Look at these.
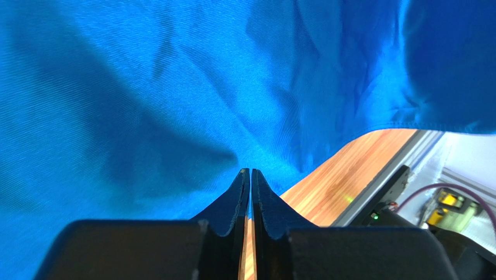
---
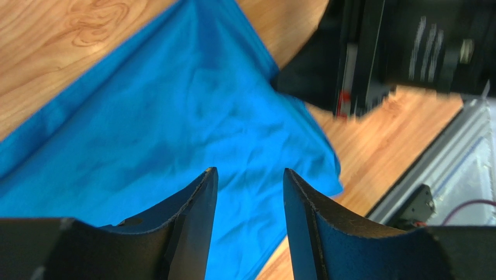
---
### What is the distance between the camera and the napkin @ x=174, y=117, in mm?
215 mm

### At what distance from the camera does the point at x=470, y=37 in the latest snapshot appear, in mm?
128 mm

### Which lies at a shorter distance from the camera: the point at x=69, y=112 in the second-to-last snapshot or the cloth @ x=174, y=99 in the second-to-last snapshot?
the point at x=69, y=112 in the second-to-last snapshot

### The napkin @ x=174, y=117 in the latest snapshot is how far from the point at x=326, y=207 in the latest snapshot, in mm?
163 mm

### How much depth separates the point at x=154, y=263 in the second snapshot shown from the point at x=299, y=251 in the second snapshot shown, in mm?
44 mm

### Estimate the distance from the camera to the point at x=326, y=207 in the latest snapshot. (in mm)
89 mm

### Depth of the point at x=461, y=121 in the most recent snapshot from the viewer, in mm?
444 mm

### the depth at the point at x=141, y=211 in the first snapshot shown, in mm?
132 mm

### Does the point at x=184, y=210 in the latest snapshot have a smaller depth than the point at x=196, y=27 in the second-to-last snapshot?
yes

